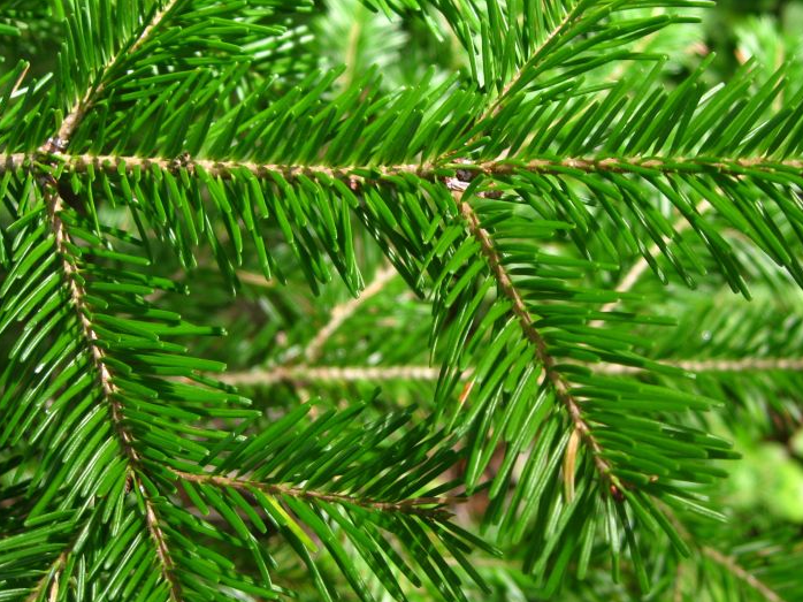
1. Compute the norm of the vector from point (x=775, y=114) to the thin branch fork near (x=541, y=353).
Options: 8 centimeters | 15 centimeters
8 centimeters
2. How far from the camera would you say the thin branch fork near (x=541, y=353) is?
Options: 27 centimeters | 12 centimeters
27 centimeters
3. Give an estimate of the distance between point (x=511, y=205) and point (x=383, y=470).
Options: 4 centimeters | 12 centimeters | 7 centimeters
7 centimeters
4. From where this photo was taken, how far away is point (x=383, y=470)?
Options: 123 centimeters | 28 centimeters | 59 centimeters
28 centimeters
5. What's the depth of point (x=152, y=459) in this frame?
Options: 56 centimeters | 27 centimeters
27 centimeters
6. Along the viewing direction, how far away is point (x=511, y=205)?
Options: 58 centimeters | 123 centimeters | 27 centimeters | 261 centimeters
27 centimeters
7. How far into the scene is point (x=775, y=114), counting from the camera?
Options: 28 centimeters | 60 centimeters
28 centimeters
